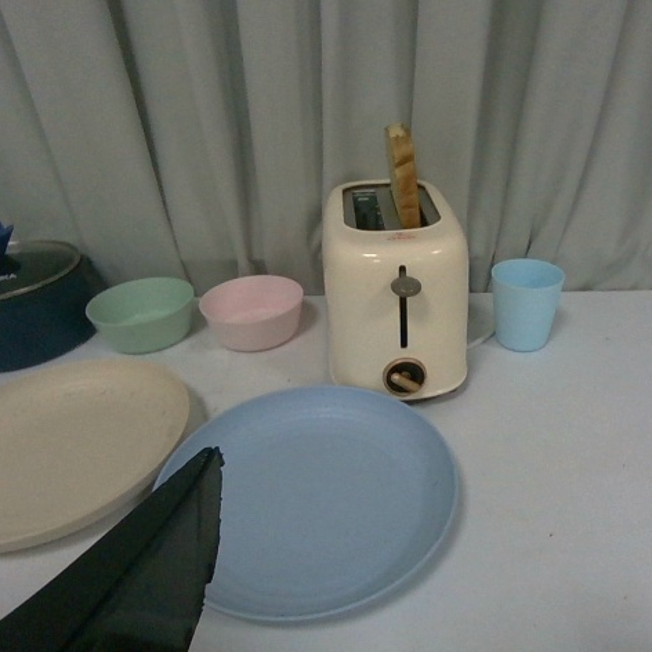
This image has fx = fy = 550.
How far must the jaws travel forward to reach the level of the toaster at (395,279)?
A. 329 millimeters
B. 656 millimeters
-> A. 329 millimeters
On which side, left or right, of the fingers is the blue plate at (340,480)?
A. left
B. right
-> A. left
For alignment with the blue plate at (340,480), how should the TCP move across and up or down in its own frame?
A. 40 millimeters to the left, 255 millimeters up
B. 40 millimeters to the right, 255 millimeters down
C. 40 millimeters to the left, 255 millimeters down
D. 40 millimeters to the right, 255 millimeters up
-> C. 40 millimeters to the left, 255 millimeters down
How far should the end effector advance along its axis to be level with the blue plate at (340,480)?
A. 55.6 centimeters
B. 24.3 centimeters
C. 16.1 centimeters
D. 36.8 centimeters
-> B. 24.3 centimeters
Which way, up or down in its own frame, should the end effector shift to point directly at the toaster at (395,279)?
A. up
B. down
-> B. down
